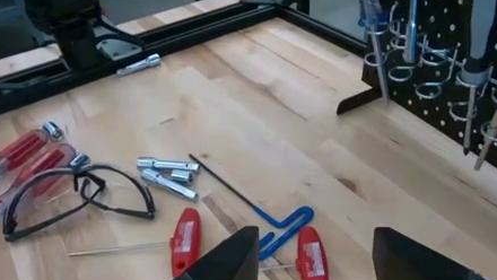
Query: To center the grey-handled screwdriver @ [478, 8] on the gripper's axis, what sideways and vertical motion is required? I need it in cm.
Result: The gripper should go 13.9 centimeters right and 7.8 centimeters up.
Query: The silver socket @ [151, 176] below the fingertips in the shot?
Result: No.
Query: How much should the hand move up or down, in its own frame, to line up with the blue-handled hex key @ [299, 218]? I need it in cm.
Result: In the end effector's frame, the vertical correction needed to align with the blue-handled hex key @ [299, 218] is 11.4 centimeters down.
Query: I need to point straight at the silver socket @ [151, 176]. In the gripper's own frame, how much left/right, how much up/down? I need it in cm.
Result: The alignment correction needed for the silver socket @ [151, 176] in gripper coordinates is 15.5 centimeters left and 8.7 centimeters down.
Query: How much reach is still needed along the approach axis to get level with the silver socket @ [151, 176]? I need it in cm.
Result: Looks like 27.9 centimeters.
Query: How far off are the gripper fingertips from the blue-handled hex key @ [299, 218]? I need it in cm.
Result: The gap is 26.0 centimeters.
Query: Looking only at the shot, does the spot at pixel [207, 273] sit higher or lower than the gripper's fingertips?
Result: In the shot, the spot at pixel [207, 273] appears lower than the gripper's fingertips.
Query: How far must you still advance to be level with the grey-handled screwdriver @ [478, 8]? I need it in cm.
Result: Around 21.0 centimeters forward.
